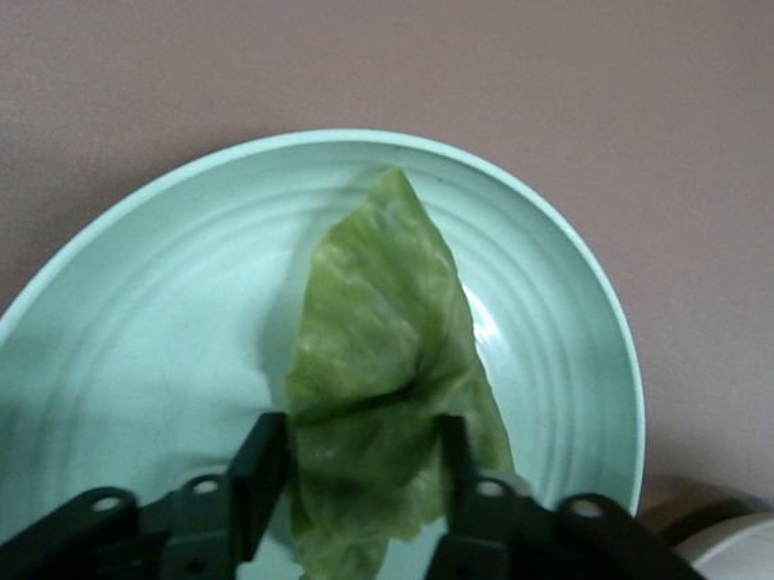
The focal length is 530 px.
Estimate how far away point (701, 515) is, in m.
0.234
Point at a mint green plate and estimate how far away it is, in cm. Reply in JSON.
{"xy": [133, 336], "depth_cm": 13.8}
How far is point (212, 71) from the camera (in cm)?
15.1
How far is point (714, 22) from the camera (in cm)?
22.4
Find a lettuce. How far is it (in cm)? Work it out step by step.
Location: (389, 376)
Edge pixels: (324, 238), (413, 536)
Size in the image = sqrt((413 - 324)^2 + (536 - 238)^2) = 311 px
True size ≈ 8.8 cm
Depth = focal length * true size / size in the image = 530 * 8.8 / 311 = 15.0 cm
